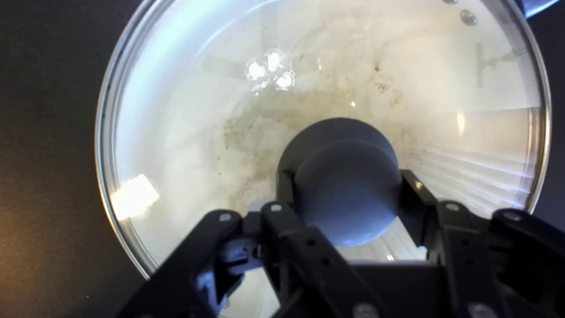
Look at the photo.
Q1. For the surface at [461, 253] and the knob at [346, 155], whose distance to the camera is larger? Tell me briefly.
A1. Looks like the knob at [346, 155].

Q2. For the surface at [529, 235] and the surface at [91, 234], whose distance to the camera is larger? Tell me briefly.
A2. Looks like the surface at [91, 234].

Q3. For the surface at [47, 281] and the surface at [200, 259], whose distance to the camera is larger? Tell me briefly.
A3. Looks like the surface at [47, 281].

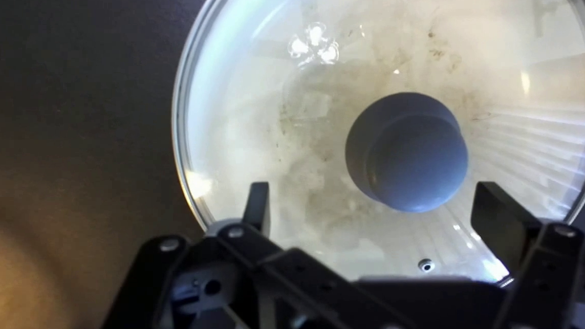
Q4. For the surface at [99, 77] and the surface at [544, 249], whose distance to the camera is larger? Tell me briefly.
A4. Looks like the surface at [99, 77].

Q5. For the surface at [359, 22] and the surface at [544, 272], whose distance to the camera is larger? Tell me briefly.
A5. Looks like the surface at [359, 22].

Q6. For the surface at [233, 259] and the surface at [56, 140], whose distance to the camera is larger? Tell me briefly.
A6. Looks like the surface at [56, 140].

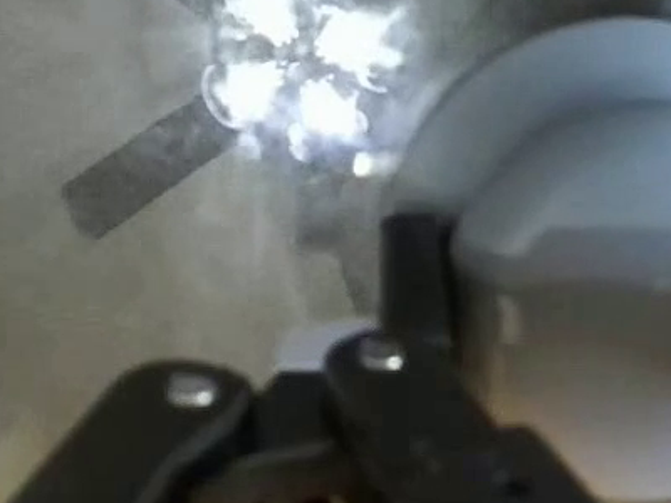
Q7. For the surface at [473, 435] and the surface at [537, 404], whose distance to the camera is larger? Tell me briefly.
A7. Looks like the surface at [537, 404].

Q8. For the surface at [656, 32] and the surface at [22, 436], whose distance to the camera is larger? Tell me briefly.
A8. Looks like the surface at [22, 436].

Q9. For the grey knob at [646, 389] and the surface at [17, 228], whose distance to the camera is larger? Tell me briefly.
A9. Looks like the surface at [17, 228].

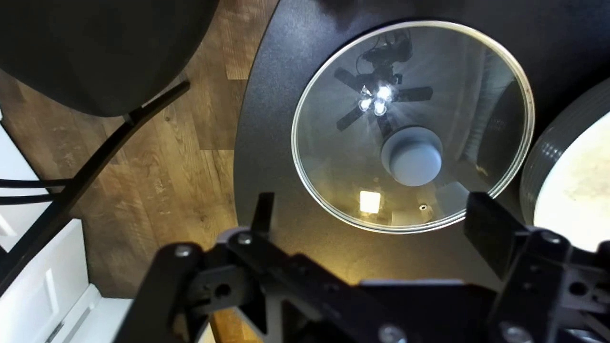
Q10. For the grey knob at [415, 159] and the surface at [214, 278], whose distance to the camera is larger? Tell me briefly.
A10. Looks like the grey knob at [415, 159].

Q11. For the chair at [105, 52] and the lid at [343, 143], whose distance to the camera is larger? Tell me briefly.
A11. Looks like the chair.

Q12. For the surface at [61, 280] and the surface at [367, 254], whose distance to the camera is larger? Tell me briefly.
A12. Looks like the surface at [61, 280].

